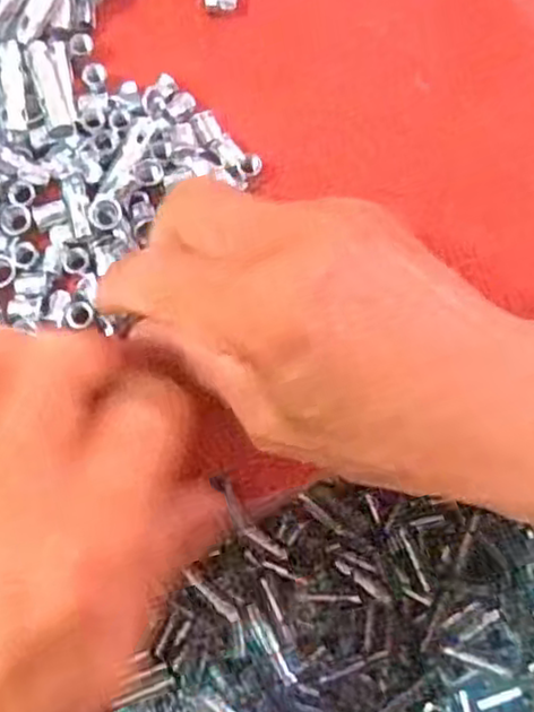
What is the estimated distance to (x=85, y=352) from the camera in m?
0.212

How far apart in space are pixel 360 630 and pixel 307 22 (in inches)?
13.71

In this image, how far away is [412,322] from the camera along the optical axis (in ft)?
0.694

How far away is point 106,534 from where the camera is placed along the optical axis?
18.7 centimetres

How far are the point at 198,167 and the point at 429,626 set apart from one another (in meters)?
0.333

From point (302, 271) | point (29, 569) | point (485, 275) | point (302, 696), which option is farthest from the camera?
point (302, 696)

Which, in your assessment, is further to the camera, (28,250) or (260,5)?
(260,5)

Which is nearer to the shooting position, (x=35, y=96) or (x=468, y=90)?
(x=35, y=96)

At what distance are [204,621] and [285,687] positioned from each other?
0.188 feet

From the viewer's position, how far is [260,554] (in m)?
0.476

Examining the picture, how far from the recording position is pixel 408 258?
226 millimetres

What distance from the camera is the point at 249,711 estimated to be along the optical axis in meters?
0.457

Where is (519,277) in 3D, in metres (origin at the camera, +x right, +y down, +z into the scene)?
(0.093, -0.030, 0.304)

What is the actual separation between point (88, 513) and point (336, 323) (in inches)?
3.06

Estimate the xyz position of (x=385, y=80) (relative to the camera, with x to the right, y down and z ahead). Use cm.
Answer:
(4.7, -11.2, 31.6)

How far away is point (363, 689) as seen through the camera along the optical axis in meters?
0.480

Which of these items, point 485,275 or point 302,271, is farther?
point 485,275

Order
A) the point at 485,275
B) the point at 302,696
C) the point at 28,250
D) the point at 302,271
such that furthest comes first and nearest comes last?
the point at 302,696
the point at 485,275
the point at 28,250
the point at 302,271

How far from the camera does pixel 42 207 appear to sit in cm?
28.3

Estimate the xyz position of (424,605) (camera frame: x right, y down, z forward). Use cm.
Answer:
(9.2, 14.9, 49.7)

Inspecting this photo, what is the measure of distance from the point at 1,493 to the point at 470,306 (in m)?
0.137

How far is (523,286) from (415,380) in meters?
0.117

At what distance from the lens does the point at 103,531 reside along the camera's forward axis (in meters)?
0.186
